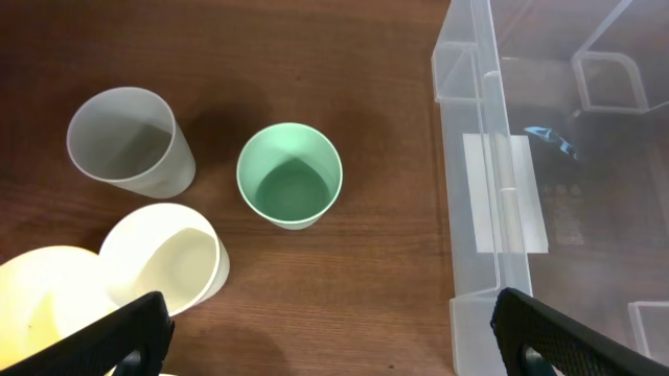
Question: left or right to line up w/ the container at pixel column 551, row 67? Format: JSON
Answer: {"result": "right"}

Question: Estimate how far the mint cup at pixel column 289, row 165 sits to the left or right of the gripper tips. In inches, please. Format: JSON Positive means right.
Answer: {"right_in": -1.7}

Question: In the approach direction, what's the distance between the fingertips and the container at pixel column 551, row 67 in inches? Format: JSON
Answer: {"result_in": 13.6}

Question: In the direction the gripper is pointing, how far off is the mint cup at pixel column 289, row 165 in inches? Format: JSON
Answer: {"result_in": 8.8}

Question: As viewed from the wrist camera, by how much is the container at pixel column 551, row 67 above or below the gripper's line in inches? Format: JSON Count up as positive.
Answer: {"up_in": 1.1}

